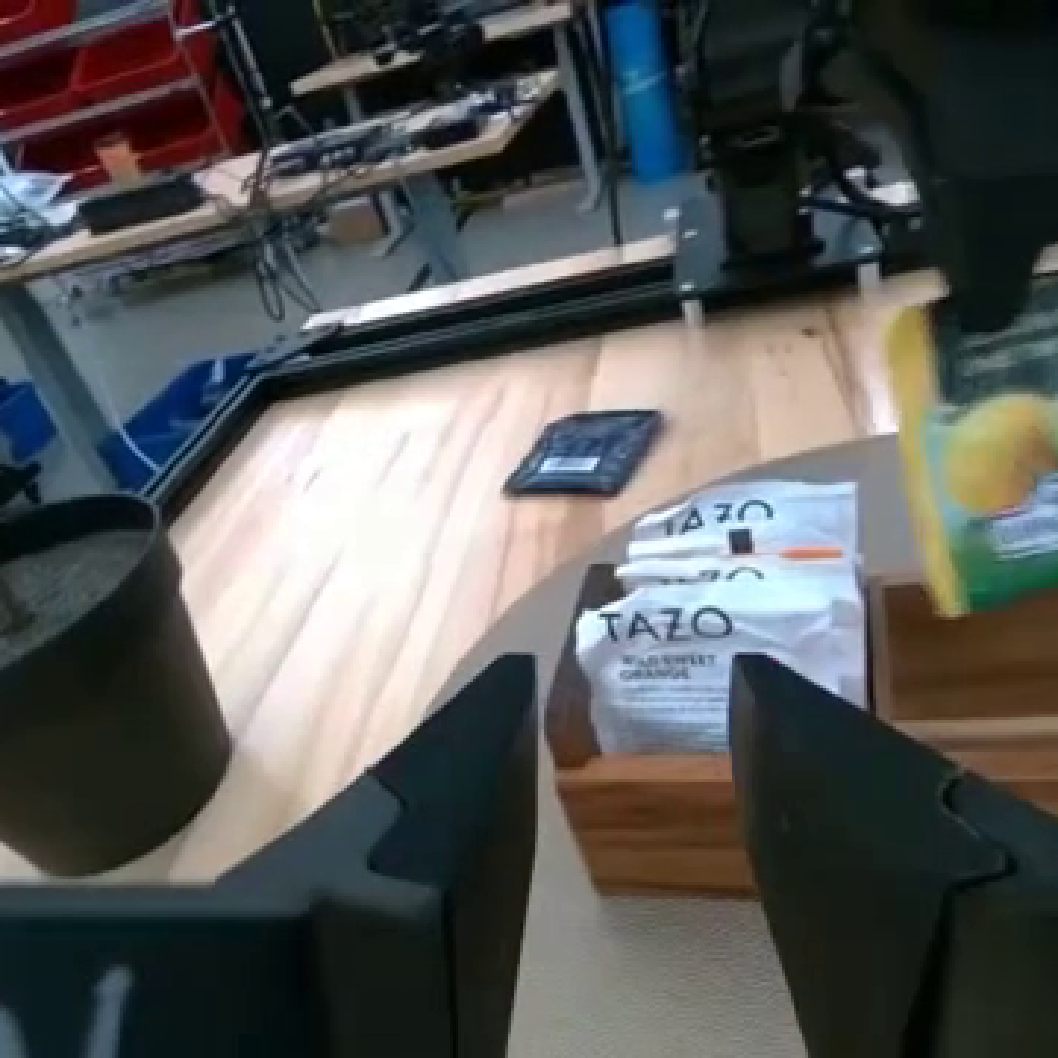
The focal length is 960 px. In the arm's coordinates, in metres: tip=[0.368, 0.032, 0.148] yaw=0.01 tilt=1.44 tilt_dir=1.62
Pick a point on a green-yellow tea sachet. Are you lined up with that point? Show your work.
Green-yellow tea sachet: at (1050, 442)
Where the gripper would land, going straight down: below the image
Offset right in the image ≈ 0.101 m
Offset up in the image ≈ 0.124 m
Image right, in the arm's axes = (cos(yaw), sin(yaw)) = (cos(0.01), sin(0.01)) = (1.000, 0.010)
Image up, in the arm's axes = (-sin(yaw), cos(yaw)) = (-0.010, 1.000)
Move = offset right * image right + offset up * image up = 0.101 * (1.000, 0.010) + 0.124 * (-0.010, 1.000) = (0.100, 0.125) m
Target = tip + move = (0.368, 0.032) + (0.100, 0.125) = (0.468, 0.157) m
Distance to move = sqrt(0.100^2 + 0.125^2) = 0.160 m
Lined up (within 0.02 m)? 0.160 >= 0.02, so no
